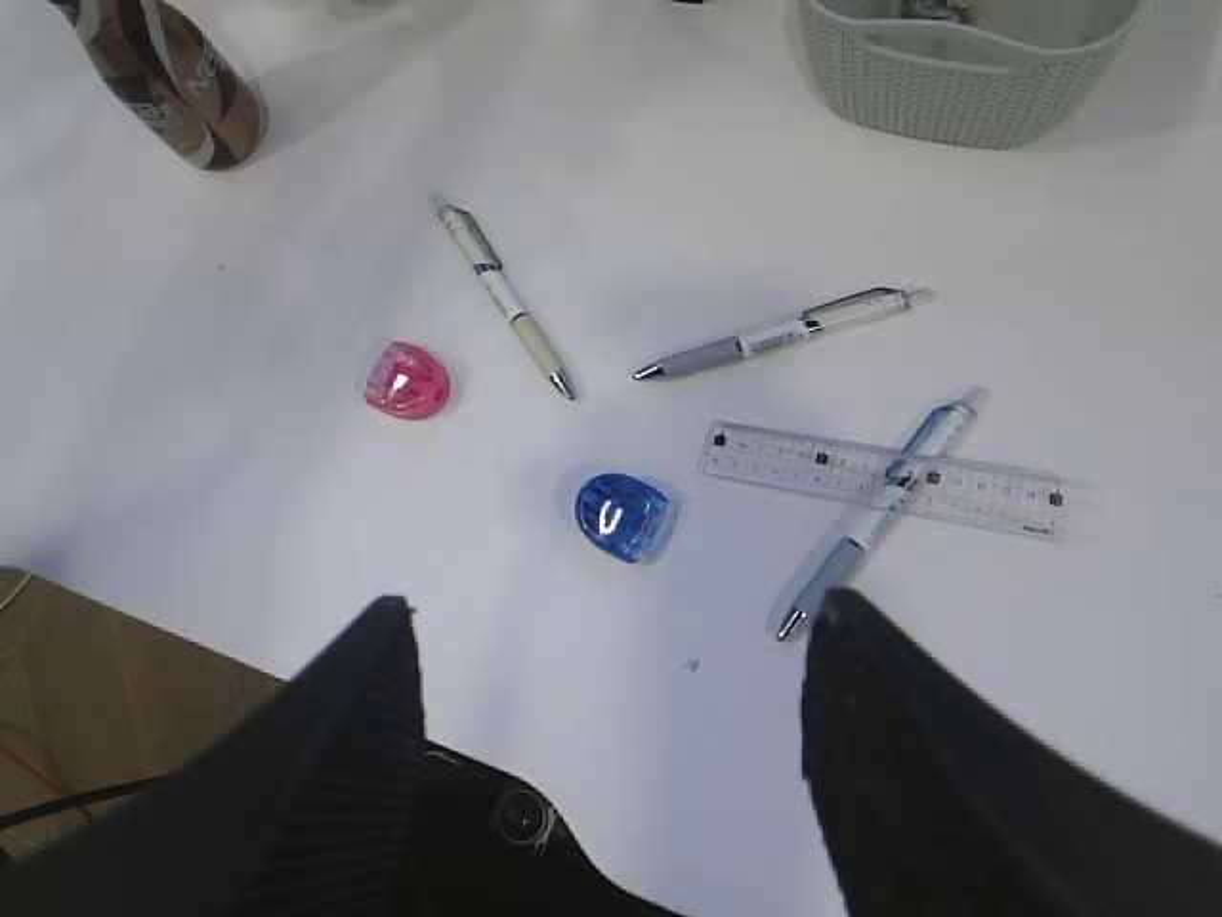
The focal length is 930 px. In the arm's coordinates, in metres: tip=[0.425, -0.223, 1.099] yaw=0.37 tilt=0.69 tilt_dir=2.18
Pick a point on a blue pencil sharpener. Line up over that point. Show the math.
Blue pencil sharpener: at (621, 511)
Spot straight below the gripper: (730, 641)
Offset right in the image ≈ -0.047 m
Offset up in the image ≈ 0.059 m
Image right, in the arm's axes = (cos(yaw), sin(yaw)) = (cos(0.37), sin(0.37)) = (0.932, 0.362)
Image up, in the arm's axes = (-sin(yaw), cos(yaw)) = (-0.362, 0.932)
Move = offset right * image right + offset up * image up = -0.047 * (0.932, 0.362) + 0.059 * (-0.362, 0.932) = (-0.065, 0.038) m
Goal = tip + move = (0.425, -0.223) + (-0.065, 0.038) = (0.360, -0.185) m
Length of the move = sqrt((-0.065)^2 + 0.038^2) = 0.075 m
Lined up to begin with (within 0.02 m)? 0.075 >= 0.02, so no
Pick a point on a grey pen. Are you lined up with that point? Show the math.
Grey pen: at (875, 304)
Spot straight below the gripper: (730, 641)
Offset right in the image ≈ 0.077 m
Offset up in the image ≈ 0.158 m
Image right, in the arm's axes = (cos(yaw), sin(yaw)) = (cos(0.37), sin(0.37)) = (0.932, 0.362)
Image up, in the arm's axes = (-sin(yaw), cos(yaw)) = (-0.362, 0.932)
Move = offset right * image right + offset up * image up = 0.077 * (0.932, 0.362) + 0.158 * (-0.362, 0.932) = (0.015, 0.175) m
Goal = tip + move = (0.425, -0.223) + (0.015, 0.175) = (0.440, -0.048) m
Length of the move = sqrt(0.015^2 + 0.175^2) = 0.176 m
Lined up (within 0.02 m)? 0.176 >= 0.02, so no
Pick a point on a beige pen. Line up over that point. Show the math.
Beige pen: at (472, 243)
Spot straight below the gripper: (730, 641)
Offset right in the image ≈ -0.130 m
Offset up in the image ≈ 0.212 m
Image right, in the arm's axes = (cos(yaw), sin(yaw)) = (cos(0.37), sin(0.37)) = (0.932, 0.362)
Image up, in the arm's axes = (-sin(yaw), cos(yaw)) = (-0.362, 0.932)
Move = offset right * image right + offset up * image up = -0.130 * (0.932, 0.362) + 0.212 * (-0.362, 0.932) = (-0.198, 0.151) m
Goal = tip + move = (0.425, -0.223) + (-0.198, 0.151) = (0.227, -0.072) m
Length of the move = sqrt((-0.198)^2 + 0.151^2) = 0.249 m
Lined up to begin with (within 0.02 m)? 0.249 >= 0.02, so no
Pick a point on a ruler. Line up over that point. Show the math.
Ruler: at (982, 495)
Spot straight below the gripper: (730, 641)
Offset right in the image ≈ 0.113 m
Offset up in the image ≈ 0.060 m
Image right, in the arm's axes = (cos(yaw), sin(yaw)) = (cos(0.37), sin(0.37)) = (0.932, 0.362)
Image up, in the arm's axes = (-sin(yaw), cos(yaw)) = (-0.362, 0.932)
Move = offset right * image right + offset up * image up = 0.113 * (0.932, 0.362) + 0.060 * (-0.362, 0.932) = (0.084, 0.097) m
Goal = tip + move = (0.425, -0.223) + (0.084, 0.097) = (0.509, -0.126) m
Length of the move = sqrt(0.084^2 + 0.097^2) = 0.128 m
Lined up to begin with (within 0.02 m)? 0.128 >= 0.02, so no
